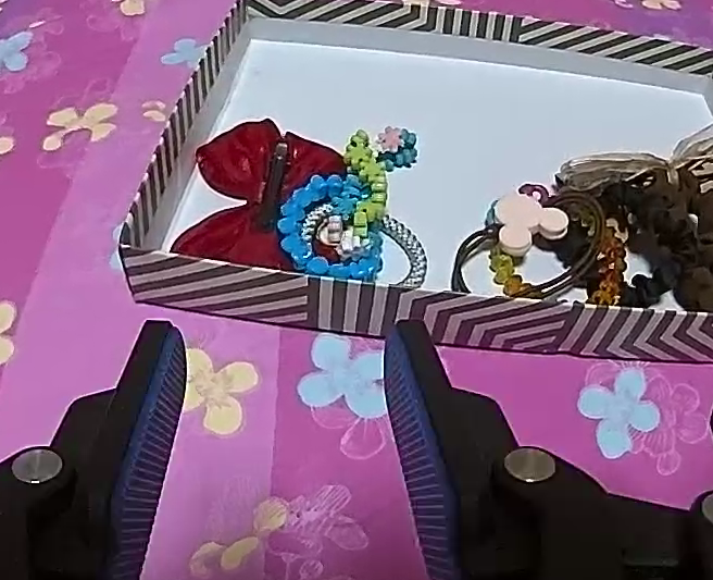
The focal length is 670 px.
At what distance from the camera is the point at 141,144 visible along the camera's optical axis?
0.345m

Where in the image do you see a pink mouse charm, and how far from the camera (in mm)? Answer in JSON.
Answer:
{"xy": [522, 229], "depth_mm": 297}

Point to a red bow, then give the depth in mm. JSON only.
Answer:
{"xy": [234, 188], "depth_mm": 316}

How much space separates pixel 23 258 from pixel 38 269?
0.039ft

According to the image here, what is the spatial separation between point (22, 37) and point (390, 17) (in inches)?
9.66

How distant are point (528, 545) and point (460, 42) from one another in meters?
0.376

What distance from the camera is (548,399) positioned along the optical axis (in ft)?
0.863

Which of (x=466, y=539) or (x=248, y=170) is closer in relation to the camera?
(x=466, y=539)

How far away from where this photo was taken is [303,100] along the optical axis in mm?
374

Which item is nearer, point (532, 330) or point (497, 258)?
point (532, 330)

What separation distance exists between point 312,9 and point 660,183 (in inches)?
9.30

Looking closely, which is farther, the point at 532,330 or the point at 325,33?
the point at 325,33

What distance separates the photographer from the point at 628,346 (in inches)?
10.46

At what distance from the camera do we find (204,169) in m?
0.324

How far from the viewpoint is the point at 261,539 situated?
0.725 ft

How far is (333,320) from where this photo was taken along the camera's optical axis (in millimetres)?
268

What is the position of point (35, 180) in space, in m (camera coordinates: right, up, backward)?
(-0.170, 0.054, -0.322)

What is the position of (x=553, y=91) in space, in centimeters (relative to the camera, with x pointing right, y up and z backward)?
(12.6, 12.0, -39.5)

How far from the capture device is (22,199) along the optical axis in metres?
0.313
